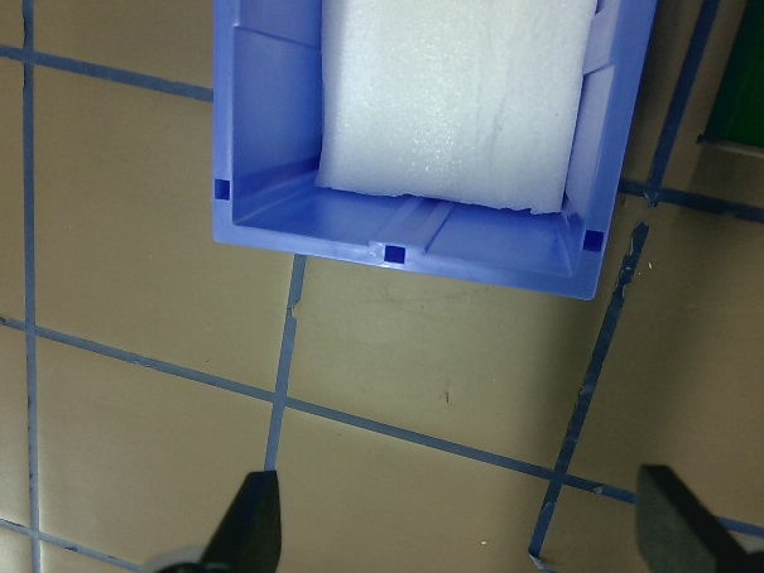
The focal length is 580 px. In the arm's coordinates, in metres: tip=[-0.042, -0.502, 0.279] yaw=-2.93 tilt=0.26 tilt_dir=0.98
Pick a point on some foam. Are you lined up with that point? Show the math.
Foam: at (452, 64)
Where the gripper would land: (496, 242)
Offset right in the image ~ -0.030 m
Offset up in the image ~ 0.122 m
Image right, in the arm's axes = (cos(yaw), sin(yaw)) = (cos(-2.93), sin(-2.93)) = (-0.978, -0.210)
Image up, in the arm's axes = (-sin(yaw), cos(yaw)) = (0.210, -0.978)
Move = offset right * image right + offset up * image up = -0.030 * (-0.978, -0.210) + 0.122 * (0.210, -0.978) = (0.055, -0.113) m
Target = tip + move = (-0.042, -0.502) + (0.055, -0.113) = (0.013, -0.615) m
Length of the move = sqrt(0.055**2 + (-0.113)**2) = 0.126 m
Lined up (within 0.02 m)? 0.126 >= 0.02, so no
